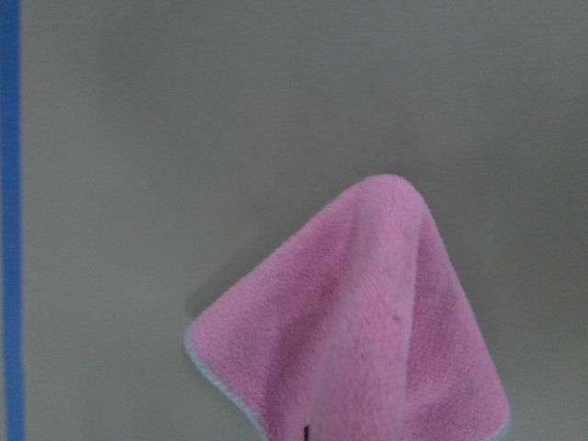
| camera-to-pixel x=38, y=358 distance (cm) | 21.3 |
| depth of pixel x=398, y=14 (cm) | 17.0 |
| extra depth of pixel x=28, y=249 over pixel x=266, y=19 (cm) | 2.8 |
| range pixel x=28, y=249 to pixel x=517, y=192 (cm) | 22.4 |
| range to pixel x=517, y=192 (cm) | 18.2 |
